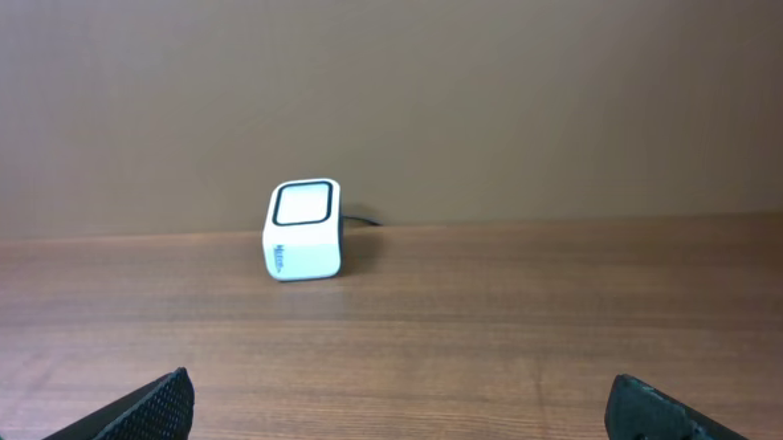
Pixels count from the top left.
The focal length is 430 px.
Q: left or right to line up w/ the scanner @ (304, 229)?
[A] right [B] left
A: [B] left
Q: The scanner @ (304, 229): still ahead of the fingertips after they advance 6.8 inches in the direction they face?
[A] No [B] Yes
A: [B] Yes
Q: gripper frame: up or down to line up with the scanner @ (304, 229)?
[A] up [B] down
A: [B] down
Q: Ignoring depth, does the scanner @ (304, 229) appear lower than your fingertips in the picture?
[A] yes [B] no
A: [B] no
